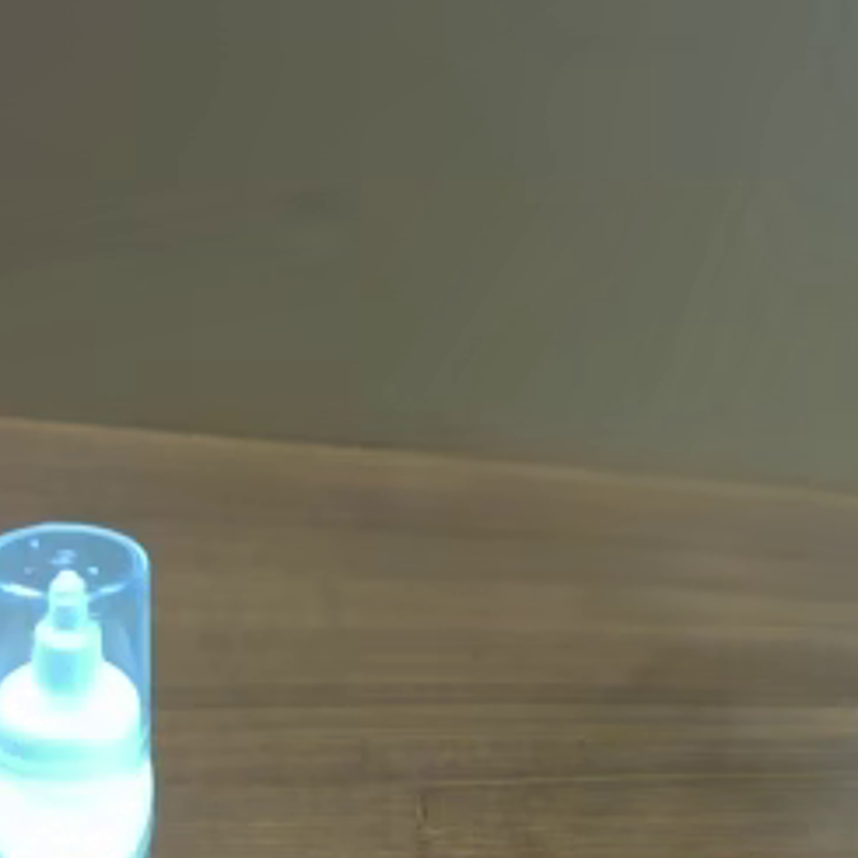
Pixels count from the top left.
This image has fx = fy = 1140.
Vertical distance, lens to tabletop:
25.1 cm
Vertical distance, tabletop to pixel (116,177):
12.5 cm
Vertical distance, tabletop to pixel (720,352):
7.8 cm
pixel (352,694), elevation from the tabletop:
0.0 cm
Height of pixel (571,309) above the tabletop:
9.2 cm
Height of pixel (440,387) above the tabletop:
4.0 cm
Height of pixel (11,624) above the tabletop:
13.5 cm
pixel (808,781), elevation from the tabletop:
0.0 cm
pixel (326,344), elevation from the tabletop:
5.7 cm
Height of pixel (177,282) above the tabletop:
7.9 cm
